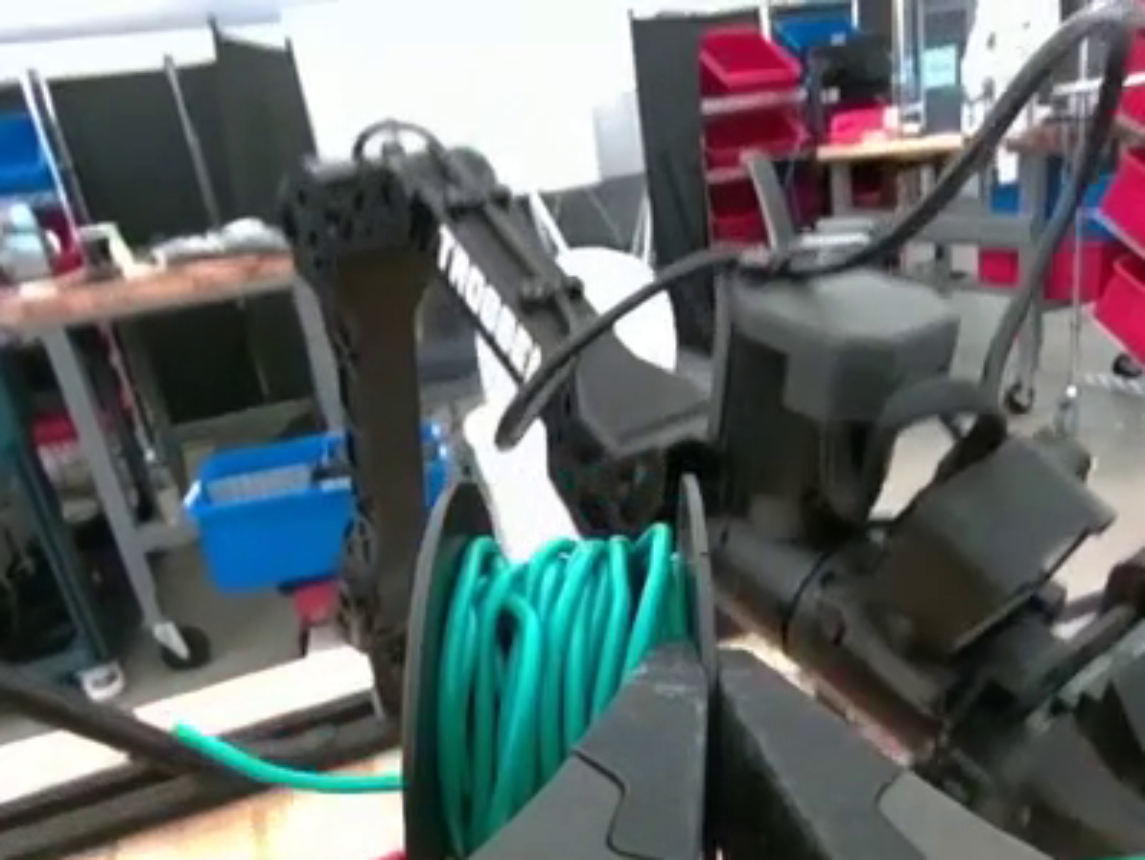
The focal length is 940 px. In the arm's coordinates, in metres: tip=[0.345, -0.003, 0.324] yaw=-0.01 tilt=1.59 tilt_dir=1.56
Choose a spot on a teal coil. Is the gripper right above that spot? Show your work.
Teal coil: pixel (556, 677)
Spot straight below the gripper: (710, 680)
Gap right in the picture ≈ -0.017 m
Gap up in the picture ≈ -0.002 m
Picture right, in the arm's axes = (cos(yaw), sin(yaw)) = (cos(-0.01), sin(-0.01)) = (1.000, -0.010)
Picture up, in the arm's axes = (-sin(yaw), cos(yaw)) = (0.010, 1.000)
Move = gap right * picture right + gap up * picture up = -0.017 * (1.000, -0.010) + (-0.002) * (0.010, 1.000) = (-0.017, -0.002) m
Target = tip + move = (0.345, -0.003) + (-0.017, -0.002) = (0.328, -0.005) m
Distance to move = sqrt((-0.017)^2 + (-0.002)^2) = 0.017 m
Lined up (within 0.02 m)? 0.017 < 0.02, so yes
